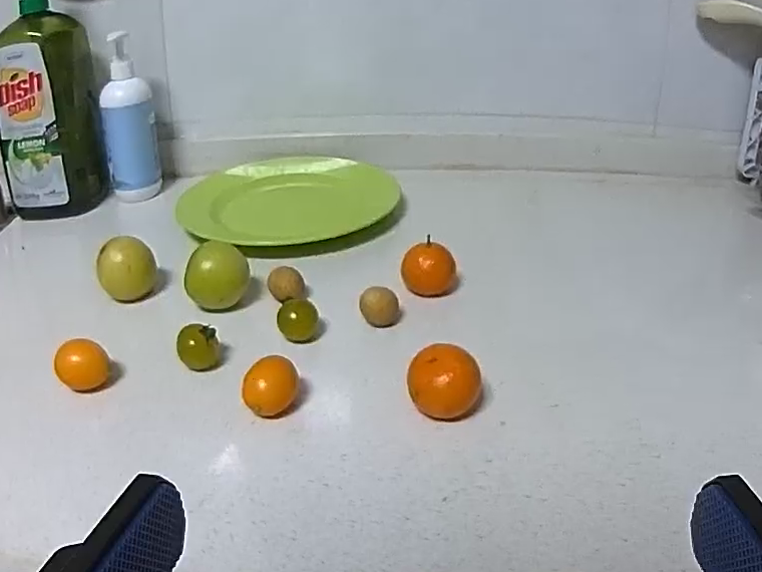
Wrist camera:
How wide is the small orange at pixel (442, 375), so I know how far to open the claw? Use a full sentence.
Side to side, the width of the small orange at pixel (442, 375) is about 4.1 cm.

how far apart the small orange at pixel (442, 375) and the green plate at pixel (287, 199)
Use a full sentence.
Measured point to point, the small orange at pixel (442, 375) and the green plate at pixel (287, 199) are 35.6 cm apart.

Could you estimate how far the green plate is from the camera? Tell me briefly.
The depth of the green plate is 62.2 cm.

